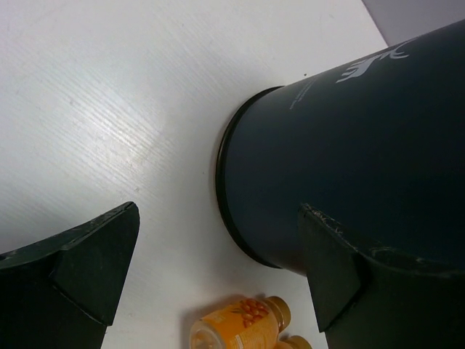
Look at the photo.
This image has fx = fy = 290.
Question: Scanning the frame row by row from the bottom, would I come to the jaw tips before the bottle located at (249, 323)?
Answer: No.

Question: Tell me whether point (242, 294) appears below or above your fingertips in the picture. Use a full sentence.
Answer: Point (242, 294) appears below the fingertips in the picture.

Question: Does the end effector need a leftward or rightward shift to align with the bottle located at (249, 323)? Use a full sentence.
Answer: For alignment with the bottle located at (249, 323), the direction of travel is right.

